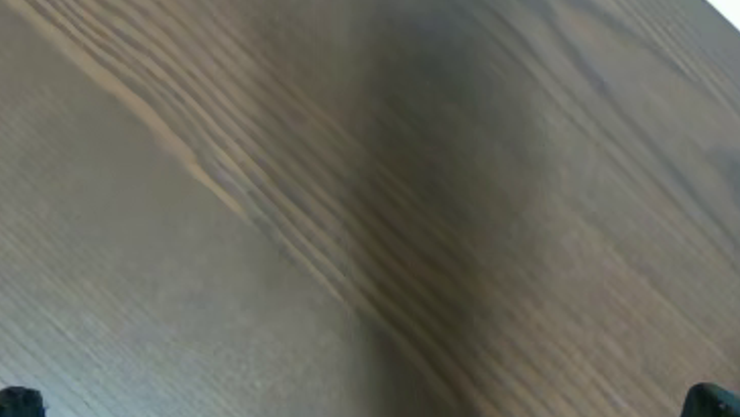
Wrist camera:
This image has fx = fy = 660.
the surface at (610, 285) z distance from camera ... 16.4 inches.
the surface at (484, 253) camera distance ... 15.7 inches.
the surface at (610, 285)–the surface at (247, 371) distance ... 9.0 inches.
the surface at (590, 206) vs the surface at (17, 344) closest ... The surface at (17, 344).
depth reading for the surface at (247, 371) ... 13.6 inches.
depth order the surface at (686, 47) vs the surface at (147, 206) - farther ... The surface at (686, 47).
